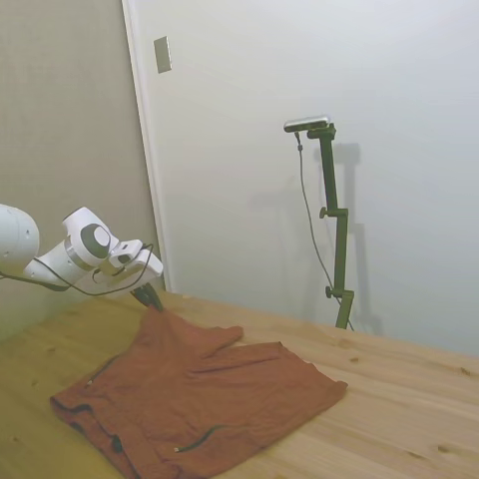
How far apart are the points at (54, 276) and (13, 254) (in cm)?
22.8
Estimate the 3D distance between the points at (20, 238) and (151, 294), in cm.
45.2
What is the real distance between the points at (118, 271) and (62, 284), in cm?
14.9
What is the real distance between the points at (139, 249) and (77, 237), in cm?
16.6
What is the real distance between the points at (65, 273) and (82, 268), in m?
0.040
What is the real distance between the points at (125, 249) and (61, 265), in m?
0.164
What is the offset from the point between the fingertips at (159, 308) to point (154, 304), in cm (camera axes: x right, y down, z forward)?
-1.2, -1.4, -1.9
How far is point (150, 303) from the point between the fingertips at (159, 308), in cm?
3.3
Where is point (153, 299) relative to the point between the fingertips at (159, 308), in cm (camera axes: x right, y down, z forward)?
-1.4, -2.9, -2.9
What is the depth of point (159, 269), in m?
0.985
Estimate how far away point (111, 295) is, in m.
1.077
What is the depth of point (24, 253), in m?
0.691
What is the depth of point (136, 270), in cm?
100.4
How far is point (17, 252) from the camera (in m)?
0.674
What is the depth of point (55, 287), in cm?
90.9
